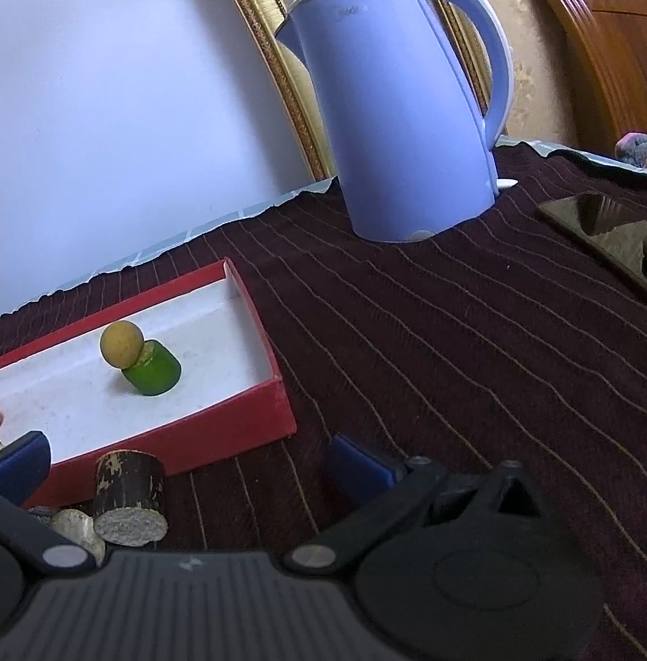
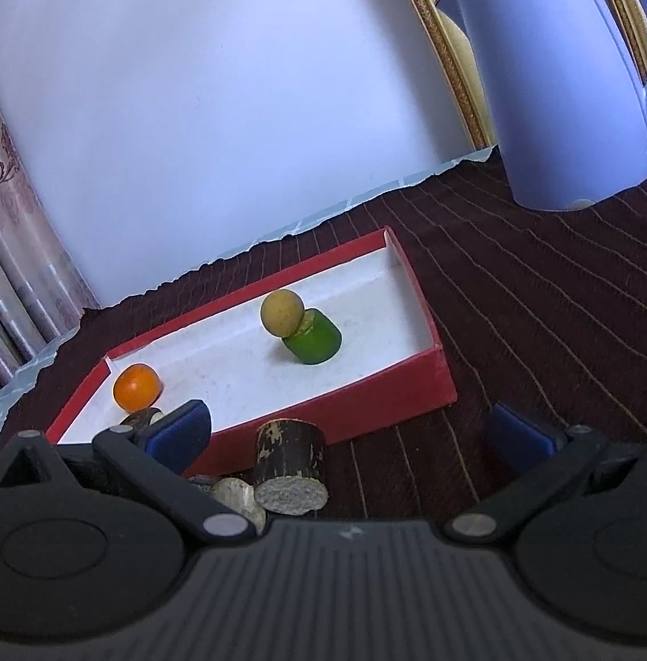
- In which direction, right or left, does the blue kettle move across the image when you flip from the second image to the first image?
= left
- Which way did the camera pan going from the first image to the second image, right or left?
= left
